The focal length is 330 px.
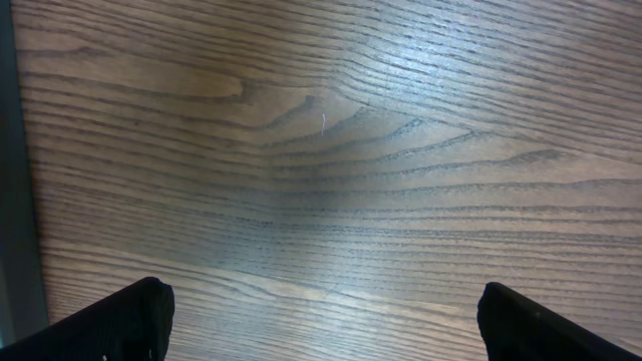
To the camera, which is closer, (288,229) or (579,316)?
(288,229)

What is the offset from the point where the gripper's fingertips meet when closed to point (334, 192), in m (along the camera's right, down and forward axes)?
(0.008, -0.027, 0.101)

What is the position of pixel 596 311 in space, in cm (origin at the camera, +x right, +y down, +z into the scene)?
(19.2, 9.1, 22.6)

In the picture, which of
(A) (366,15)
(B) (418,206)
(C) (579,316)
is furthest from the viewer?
(C) (579,316)

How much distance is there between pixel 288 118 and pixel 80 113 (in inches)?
4.57

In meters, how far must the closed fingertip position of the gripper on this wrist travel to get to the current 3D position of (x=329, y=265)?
0.12

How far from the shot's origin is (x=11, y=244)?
0.18m

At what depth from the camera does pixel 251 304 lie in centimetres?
22.2

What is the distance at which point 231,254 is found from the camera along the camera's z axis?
209mm

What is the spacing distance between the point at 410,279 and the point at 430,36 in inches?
5.85

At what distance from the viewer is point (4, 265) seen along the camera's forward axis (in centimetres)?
18.3

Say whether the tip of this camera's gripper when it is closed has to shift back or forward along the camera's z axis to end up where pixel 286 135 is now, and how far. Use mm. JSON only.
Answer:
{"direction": "forward", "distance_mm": 90}

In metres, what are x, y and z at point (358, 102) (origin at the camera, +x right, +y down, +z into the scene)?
(0.020, -0.043, 0.180)

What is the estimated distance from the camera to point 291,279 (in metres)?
0.22

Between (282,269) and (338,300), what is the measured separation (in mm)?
45

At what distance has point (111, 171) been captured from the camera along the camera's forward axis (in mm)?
191

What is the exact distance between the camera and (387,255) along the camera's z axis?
0.21 m

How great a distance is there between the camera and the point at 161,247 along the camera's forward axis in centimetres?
20.7

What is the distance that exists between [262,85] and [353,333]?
17.8 centimetres

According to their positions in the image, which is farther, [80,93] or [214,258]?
[214,258]

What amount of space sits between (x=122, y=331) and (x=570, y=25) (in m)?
0.23

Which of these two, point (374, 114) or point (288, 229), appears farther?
point (288, 229)

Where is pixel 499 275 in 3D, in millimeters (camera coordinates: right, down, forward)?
(118, 63, 216)

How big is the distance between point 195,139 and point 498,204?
0.607ft

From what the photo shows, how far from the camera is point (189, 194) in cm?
19.6

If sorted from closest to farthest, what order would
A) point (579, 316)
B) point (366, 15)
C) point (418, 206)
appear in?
point (366, 15) → point (418, 206) → point (579, 316)

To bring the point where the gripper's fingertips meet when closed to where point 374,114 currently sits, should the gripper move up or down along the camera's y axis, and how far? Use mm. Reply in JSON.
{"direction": "up", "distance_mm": 71}
